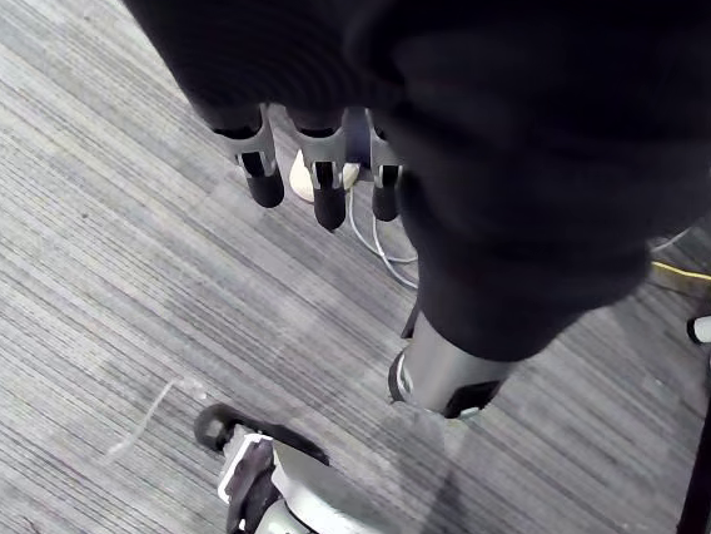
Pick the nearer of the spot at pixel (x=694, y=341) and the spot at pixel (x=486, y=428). spot at pixel (x=486, y=428)
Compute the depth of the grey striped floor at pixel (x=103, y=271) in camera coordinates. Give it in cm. 55.3
